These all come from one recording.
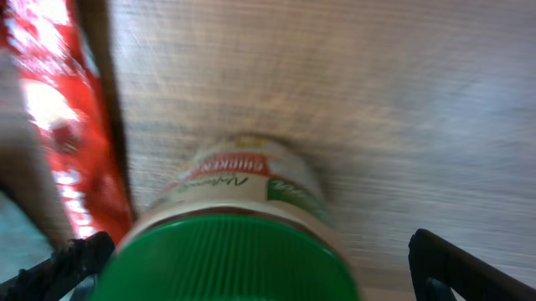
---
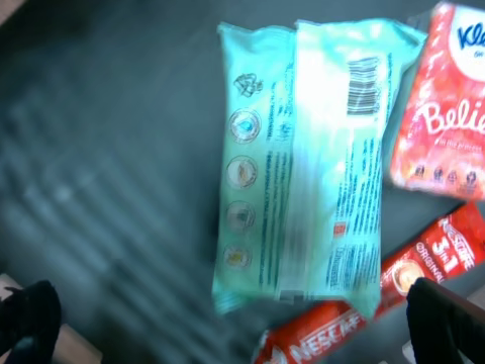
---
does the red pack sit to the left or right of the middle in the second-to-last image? Left
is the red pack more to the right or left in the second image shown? Right
